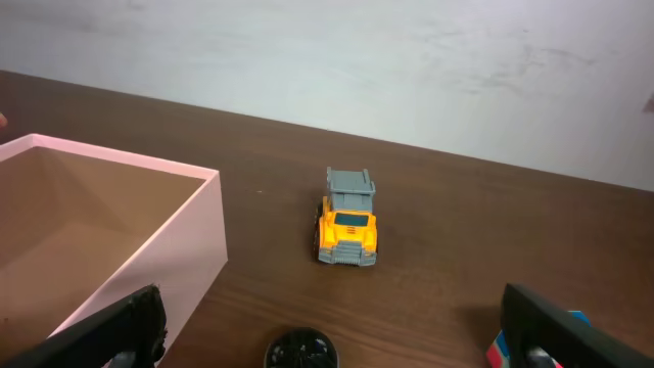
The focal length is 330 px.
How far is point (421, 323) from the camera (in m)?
0.287
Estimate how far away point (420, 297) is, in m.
0.311
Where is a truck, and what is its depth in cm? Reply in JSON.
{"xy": [345, 220], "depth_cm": 32.5}
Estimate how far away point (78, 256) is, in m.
0.314
